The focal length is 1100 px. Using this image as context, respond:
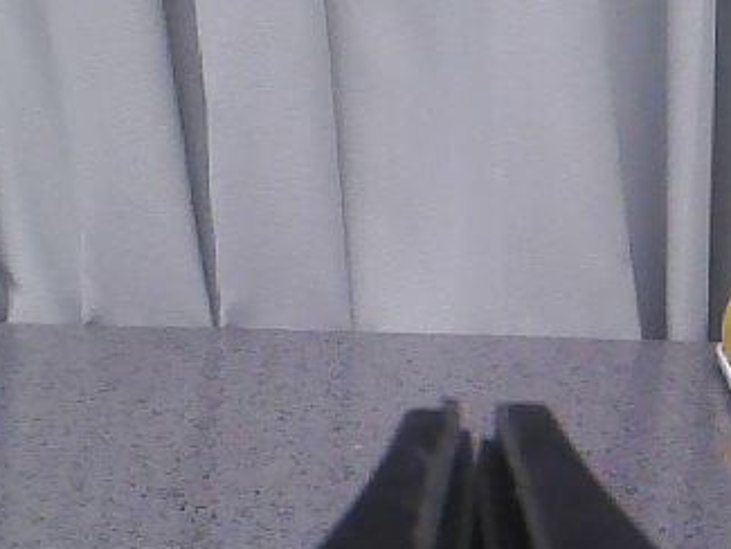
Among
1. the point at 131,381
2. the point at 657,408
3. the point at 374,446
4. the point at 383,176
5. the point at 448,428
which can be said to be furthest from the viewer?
the point at 383,176

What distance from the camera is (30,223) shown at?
73.2 centimetres

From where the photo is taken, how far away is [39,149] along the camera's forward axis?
2.348ft

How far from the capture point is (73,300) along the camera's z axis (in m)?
0.747

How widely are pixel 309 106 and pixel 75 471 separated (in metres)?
0.263

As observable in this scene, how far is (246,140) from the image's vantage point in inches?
27.34

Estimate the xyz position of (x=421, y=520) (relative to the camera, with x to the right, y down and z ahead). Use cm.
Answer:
(0.5, 2.0, 9.3)

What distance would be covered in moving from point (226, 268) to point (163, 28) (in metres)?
0.156

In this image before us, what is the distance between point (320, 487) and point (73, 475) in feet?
0.379

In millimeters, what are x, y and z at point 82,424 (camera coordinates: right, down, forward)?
(-145, 76, 593)

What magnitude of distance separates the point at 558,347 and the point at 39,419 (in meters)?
0.308

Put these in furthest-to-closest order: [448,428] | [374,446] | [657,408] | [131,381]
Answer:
[131,381], [657,408], [374,446], [448,428]

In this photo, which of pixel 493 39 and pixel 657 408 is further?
pixel 493 39

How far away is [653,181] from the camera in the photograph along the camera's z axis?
687 mm

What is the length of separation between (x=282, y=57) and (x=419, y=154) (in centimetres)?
10.3

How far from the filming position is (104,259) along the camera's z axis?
0.730 m

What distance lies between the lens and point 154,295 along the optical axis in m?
0.735

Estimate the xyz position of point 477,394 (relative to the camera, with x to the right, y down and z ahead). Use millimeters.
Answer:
(64, 68, 623)

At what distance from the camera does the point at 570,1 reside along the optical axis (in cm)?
65.2

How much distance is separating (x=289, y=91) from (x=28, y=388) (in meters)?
0.228

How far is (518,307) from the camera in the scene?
717 millimetres

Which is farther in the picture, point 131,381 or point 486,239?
point 486,239

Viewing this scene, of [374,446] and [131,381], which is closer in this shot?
[374,446]
